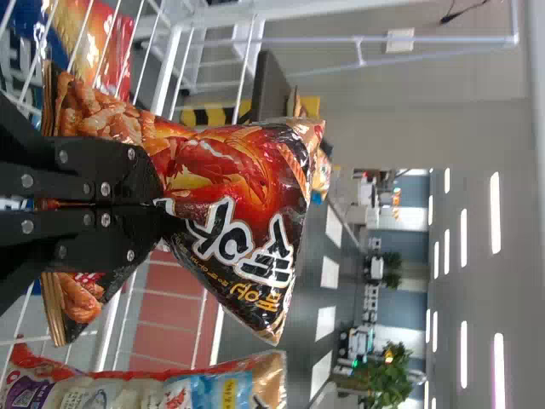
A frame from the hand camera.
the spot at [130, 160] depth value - 13.7 centimetres
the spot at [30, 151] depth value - 9.6 centimetres
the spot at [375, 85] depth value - 151.7 centimetres
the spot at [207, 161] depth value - 16.1 centimetres
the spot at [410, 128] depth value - 166.2 centimetres
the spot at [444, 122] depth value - 157.5 centimetres
